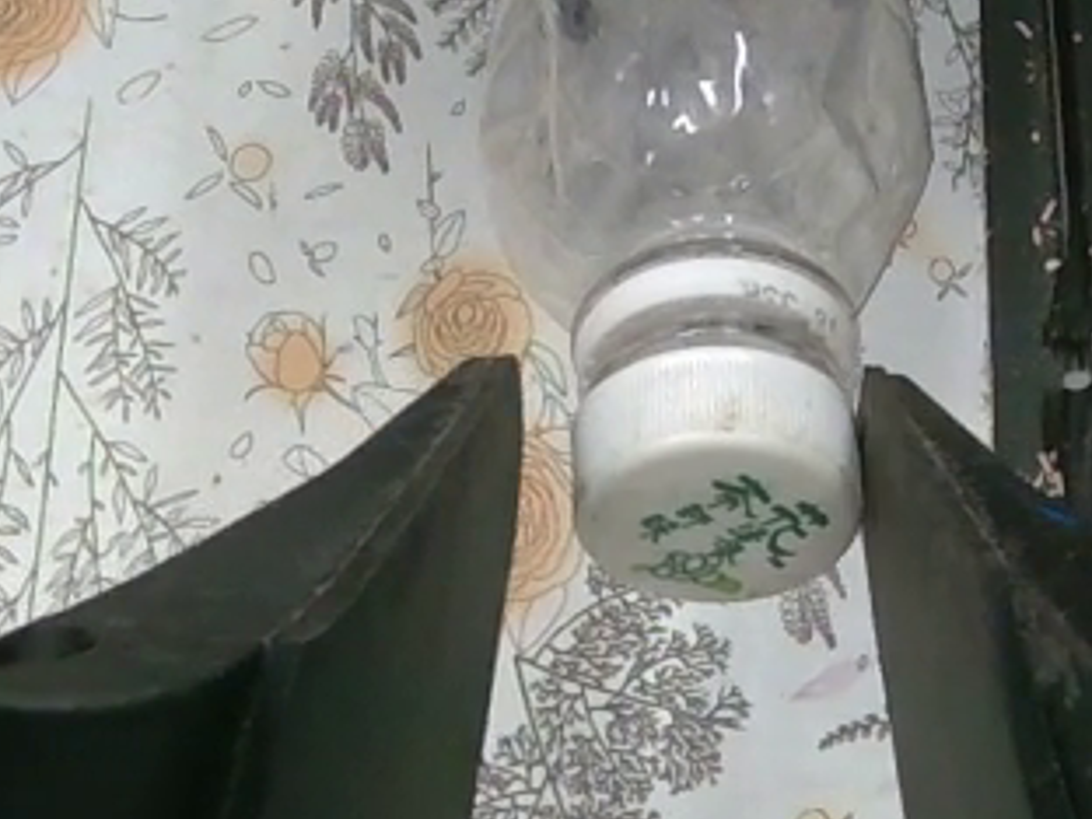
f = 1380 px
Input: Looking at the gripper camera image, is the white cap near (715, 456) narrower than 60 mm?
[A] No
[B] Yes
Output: B
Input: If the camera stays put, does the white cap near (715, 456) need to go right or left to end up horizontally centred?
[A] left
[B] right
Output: A
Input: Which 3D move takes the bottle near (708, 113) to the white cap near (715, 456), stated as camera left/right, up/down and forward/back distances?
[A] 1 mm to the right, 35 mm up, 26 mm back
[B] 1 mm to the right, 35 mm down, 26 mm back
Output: B
